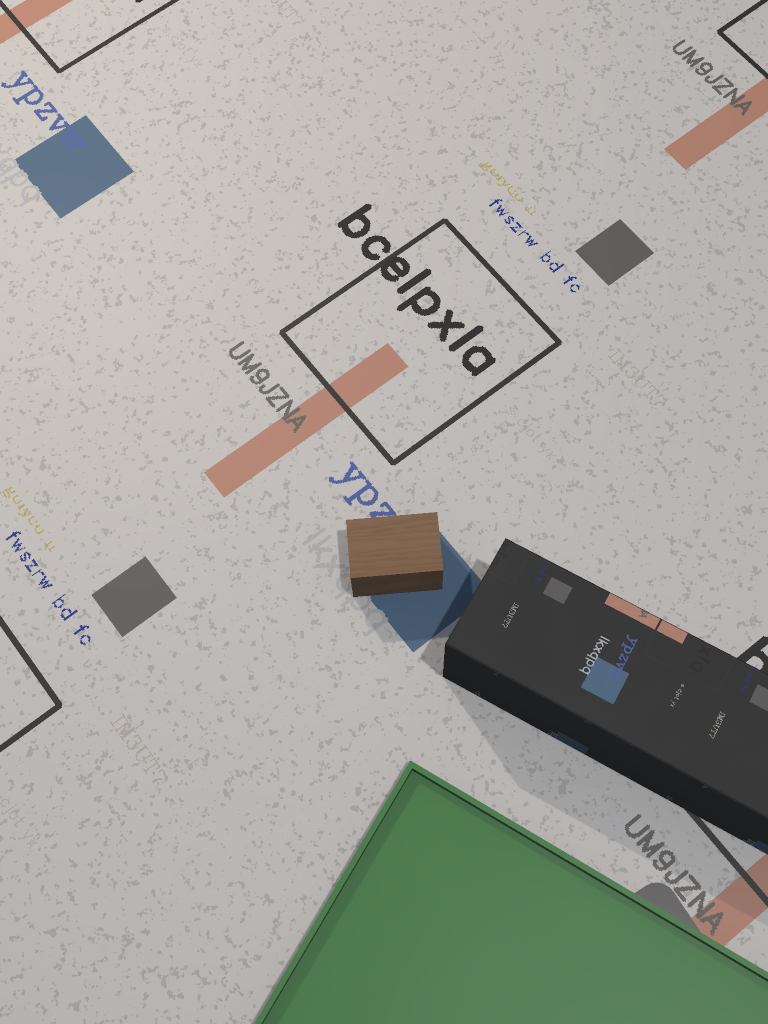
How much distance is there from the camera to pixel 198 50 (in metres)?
0.899

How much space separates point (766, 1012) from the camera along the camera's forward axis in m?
0.675

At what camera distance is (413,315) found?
824 millimetres

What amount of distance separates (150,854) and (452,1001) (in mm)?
173

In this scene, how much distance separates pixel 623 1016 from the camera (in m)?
0.676

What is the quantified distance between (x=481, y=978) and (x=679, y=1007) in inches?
3.91

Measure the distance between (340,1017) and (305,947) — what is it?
0.038m

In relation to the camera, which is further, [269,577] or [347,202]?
[347,202]

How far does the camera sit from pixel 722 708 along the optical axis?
66.4 centimetres

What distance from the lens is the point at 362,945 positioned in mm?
691

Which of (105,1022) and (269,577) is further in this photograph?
(269,577)

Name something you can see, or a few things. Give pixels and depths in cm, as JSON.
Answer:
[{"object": "block", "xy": [395, 554], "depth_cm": 73.3}]

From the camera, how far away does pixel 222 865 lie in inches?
27.94

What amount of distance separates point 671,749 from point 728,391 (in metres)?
0.243

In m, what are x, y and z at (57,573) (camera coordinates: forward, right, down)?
(0.770, -0.185, 0.035)

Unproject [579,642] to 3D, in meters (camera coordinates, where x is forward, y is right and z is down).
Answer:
(0.677, 0.098, 0.065)

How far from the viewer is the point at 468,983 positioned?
2.240 feet

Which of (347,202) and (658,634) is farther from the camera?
(347,202)
